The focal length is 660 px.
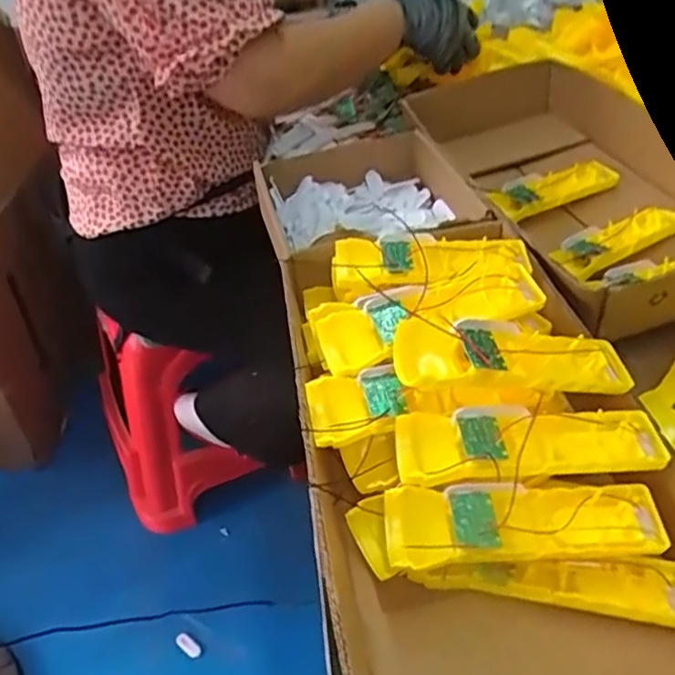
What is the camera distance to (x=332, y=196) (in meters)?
0.744

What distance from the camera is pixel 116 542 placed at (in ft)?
4.320

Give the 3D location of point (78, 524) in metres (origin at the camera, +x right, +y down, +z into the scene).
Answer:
(-0.528, 0.383, 1.340)

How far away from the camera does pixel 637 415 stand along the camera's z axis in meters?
0.427

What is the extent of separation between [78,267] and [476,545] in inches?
39.18

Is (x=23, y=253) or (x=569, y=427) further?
(x=23, y=253)

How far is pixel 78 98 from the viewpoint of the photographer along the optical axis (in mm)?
786

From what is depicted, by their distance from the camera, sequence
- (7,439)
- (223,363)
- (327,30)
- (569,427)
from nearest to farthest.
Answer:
(569,427) < (327,30) < (223,363) < (7,439)

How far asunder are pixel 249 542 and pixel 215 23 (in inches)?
37.84

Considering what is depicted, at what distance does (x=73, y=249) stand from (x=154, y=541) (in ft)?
1.937

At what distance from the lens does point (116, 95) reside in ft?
2.549

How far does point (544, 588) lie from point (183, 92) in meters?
0.613

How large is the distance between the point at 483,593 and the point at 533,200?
16.94 inches

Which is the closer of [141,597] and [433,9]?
[433,9]

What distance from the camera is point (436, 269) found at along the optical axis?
55.2 cm

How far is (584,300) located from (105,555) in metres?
1.117

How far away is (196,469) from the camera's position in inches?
48.68

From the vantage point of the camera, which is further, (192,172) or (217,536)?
(217,536)

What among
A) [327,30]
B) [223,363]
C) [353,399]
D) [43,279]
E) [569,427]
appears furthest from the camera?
[43,279]

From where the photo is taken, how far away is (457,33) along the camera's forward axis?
2.691ft

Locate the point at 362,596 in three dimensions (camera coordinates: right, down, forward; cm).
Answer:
(1.6, 16.2, 41.0)

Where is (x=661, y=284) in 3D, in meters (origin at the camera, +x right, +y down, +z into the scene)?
(0.257, -0.042, 0.520)

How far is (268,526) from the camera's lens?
1.294m
